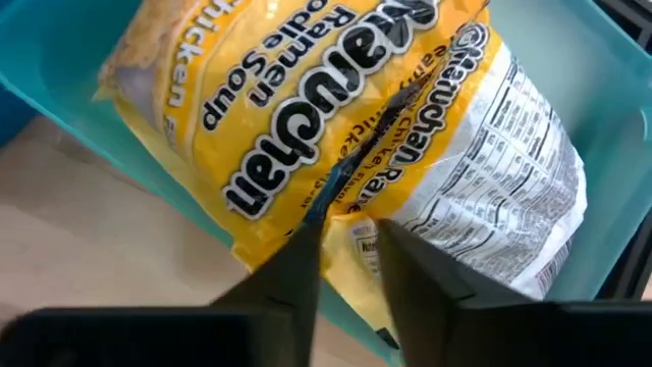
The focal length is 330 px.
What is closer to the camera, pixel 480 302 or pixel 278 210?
pixel 480 302

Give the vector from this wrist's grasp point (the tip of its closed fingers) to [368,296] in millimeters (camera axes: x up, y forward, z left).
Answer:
(-19, 1, -4)

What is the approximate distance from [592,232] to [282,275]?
186mm

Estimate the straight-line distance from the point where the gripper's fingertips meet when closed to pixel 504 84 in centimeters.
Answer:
7.1

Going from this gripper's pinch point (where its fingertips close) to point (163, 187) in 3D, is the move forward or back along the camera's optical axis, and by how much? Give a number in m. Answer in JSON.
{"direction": "forward", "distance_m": 0.023}

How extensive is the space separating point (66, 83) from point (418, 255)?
0.151m

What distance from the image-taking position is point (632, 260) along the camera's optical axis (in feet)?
0.689

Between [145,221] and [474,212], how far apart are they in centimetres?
16.4

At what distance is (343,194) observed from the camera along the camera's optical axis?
10.7cm

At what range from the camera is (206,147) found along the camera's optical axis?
0.341 feet

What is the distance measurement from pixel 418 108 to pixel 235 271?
136 mm

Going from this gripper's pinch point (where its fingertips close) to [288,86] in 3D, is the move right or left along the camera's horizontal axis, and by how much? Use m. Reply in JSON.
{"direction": "left", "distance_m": 0.021}

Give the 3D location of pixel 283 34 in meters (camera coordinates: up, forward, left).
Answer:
(0.044, 0.099, 0.012)

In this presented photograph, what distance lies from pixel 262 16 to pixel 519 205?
0.351ft

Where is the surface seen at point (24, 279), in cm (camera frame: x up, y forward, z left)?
(-5.1, 17.0, 15.5)

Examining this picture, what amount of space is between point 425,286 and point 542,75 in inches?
7.72

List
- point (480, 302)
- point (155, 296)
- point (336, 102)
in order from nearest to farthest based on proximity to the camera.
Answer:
point (480, 302) < point (336, 102) < point (155, 296)

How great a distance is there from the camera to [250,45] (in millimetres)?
100

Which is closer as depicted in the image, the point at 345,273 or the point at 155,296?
the point at 345,273

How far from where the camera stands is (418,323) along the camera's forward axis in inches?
3.15

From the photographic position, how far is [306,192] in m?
0.101

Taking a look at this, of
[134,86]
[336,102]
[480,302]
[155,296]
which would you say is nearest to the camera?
[480,302]

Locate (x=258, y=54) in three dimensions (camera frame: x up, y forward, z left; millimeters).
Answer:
(38, 99, 20)

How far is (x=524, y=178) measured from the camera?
0.116m

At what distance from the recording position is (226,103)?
0.100 meters

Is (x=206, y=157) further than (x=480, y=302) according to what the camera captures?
Yes

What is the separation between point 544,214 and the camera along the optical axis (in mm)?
123
